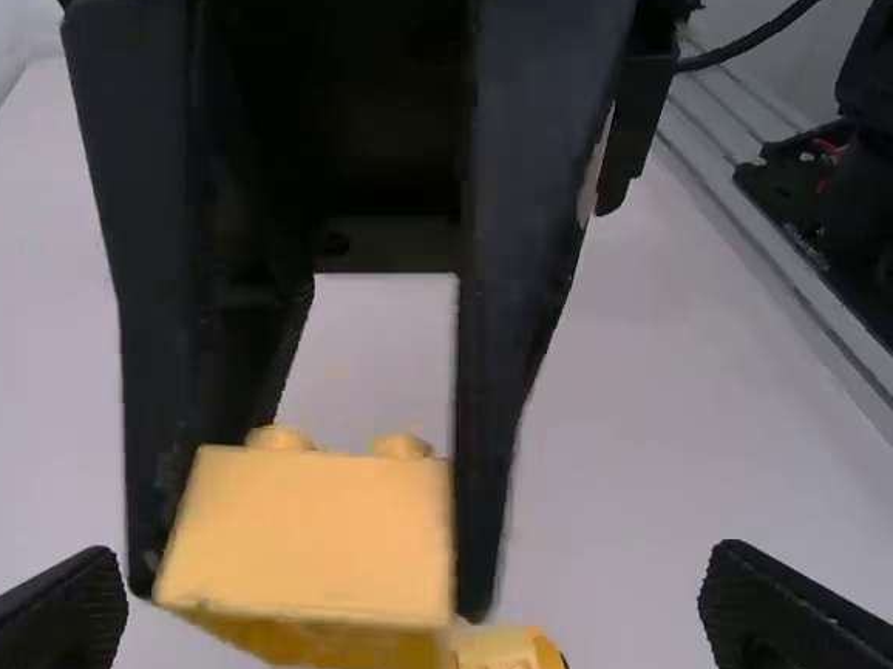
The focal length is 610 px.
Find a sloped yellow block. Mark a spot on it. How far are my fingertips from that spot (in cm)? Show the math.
Where the fingertips would meet: pixel (414, 578), depth ≈ 9.5 cm
Sloped yellow block: pixel (308, 555), depth ≈ 6.6 cm
Ahead = object depth - fingertip depth = 6.6 - 9.5 = -2.9 cm
Right of the fingertips ≈ -1.2 cm
Down from the fingertips ≈ -1.3 cm
Total distance = √(ahead² + right² + down²) = √((-2.9)² + (-1.2)² + (-1.3)²) = 3.4 cm
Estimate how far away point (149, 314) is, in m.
0.07
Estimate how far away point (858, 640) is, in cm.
6.3
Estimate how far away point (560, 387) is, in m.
0.39
